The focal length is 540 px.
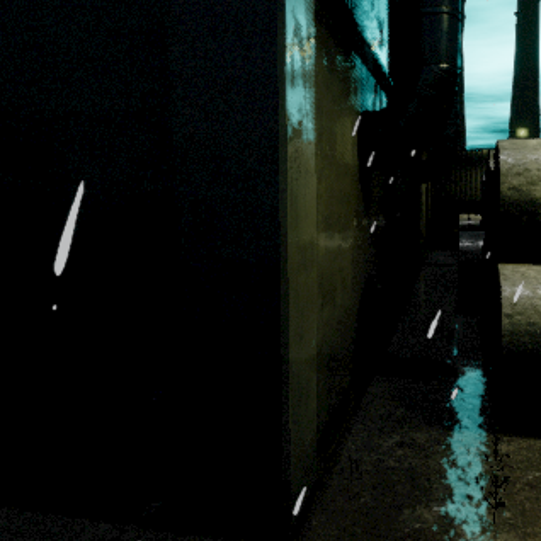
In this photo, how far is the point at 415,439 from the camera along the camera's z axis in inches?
254

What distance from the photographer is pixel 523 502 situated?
502 centimetres

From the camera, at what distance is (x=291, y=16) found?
432cm

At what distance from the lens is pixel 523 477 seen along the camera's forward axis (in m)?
5.46

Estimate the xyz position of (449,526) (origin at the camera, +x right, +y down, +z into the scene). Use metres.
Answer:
(1.62, 2.27, 4.75)

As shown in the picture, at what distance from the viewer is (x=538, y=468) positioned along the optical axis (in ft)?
18.4

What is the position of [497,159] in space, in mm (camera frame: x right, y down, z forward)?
(3715, -1815, 8361)

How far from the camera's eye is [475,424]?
6759mm

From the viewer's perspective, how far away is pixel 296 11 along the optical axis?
445cm

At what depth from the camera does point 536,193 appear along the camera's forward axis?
6.85 metres

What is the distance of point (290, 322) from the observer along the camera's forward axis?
4550mm
